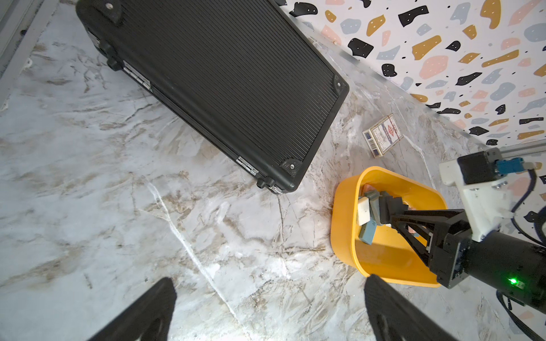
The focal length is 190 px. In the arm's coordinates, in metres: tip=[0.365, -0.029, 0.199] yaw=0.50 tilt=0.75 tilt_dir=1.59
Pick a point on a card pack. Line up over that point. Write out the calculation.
Card pack: pixel (382, 135)
Going straight down, the gripper lands at: (215, 240)
Gap right in the picture ≈ 0.320 m
Gap up in the picture ≈ 0.184 m
Picture right, in the arm's axes = (cos(yaw), sin(yaw)) = (cos(0.50), sin(0.50)) = (0.878, 0.479)
Picture up, in the arm's axes = (-sin(yaw), cos(yaw)) = (-0.479, 0.878)
Move = gap right * picture right + gap up * picture up = 0.320 * (0.878, 0.479) + 0.184 * (-0.479, 0.878) = (0.193, 0.315) m
Target = tip + move = (0.365, -0.029) + (0.193, 0.315) = (0.558, 0.286) m
Distance to move = sqrt(0.193^2 + 0.315^2) = 0.369 m
Lined up before the move (within 0.02 m)? 0.369 >= 0.02, so no
